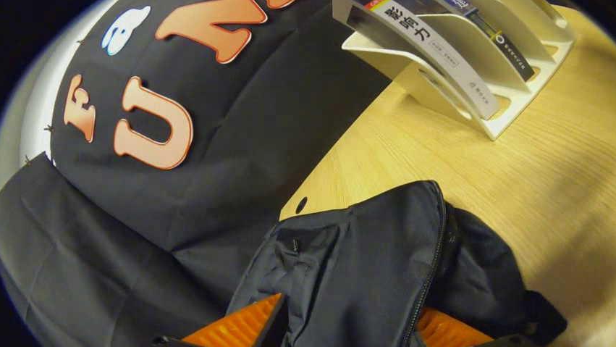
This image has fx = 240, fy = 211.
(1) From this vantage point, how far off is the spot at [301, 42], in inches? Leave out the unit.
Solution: 19.9
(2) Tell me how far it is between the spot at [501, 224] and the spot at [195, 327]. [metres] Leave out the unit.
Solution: 1.028
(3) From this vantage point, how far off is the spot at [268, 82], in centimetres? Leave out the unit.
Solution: 56.2
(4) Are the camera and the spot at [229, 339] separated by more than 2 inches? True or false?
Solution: True
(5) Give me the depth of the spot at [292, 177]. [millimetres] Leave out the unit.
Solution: 728
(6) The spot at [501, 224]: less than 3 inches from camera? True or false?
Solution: False
